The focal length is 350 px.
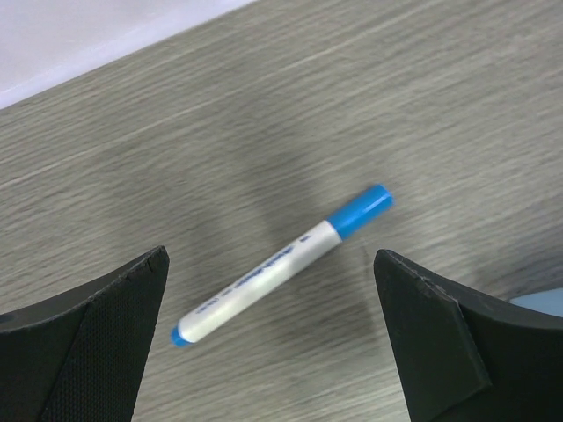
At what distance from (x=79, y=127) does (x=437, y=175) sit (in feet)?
0.612

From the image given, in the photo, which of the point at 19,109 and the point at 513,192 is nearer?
the point at 513,192

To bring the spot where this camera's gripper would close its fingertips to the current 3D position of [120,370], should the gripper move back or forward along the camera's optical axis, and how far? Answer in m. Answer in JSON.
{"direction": "back", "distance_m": 0.046}

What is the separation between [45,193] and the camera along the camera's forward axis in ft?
0.603

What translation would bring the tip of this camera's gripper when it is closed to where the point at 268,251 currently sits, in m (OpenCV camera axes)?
(-0.003, 0.000, 0.020)

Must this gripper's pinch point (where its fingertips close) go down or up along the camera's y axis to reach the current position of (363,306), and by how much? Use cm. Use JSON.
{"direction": "down", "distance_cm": 2.6}

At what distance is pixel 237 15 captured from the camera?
18.0cm

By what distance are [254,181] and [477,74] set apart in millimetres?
119

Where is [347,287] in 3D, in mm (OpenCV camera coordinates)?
(31, 35, 165)

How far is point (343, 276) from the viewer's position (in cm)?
16.5

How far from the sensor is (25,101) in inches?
7.45

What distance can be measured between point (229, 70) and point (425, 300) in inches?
5.65

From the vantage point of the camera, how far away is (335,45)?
6.81 inches

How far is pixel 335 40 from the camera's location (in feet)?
0.568

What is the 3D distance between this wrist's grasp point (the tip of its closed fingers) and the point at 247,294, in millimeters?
26

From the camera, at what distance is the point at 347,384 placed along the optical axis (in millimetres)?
162

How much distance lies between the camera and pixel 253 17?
0.179m

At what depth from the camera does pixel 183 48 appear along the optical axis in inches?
7.15

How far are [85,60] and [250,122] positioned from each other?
99 mm

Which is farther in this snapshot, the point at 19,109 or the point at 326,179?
the point at 19,109

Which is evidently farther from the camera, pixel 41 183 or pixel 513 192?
pixel 41 183

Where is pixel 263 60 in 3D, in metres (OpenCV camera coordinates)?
(-0.010, -0.078, 0.176)

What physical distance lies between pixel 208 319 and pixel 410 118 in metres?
0.136

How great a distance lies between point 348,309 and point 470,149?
0.096 metres

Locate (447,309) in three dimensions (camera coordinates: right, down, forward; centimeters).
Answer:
(4.3, 2.5, 8.9)
